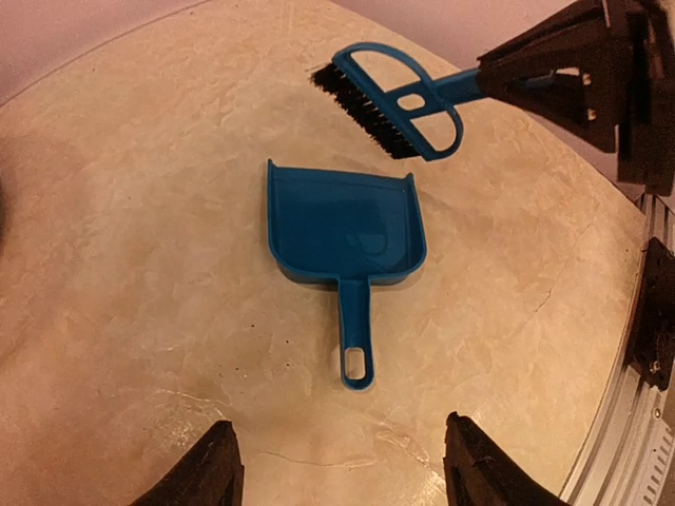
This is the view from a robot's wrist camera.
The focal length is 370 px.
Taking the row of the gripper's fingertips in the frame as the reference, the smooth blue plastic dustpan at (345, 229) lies above it.
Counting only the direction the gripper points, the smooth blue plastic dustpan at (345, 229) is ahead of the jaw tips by 21 centimetres.
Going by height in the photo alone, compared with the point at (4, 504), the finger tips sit higher.
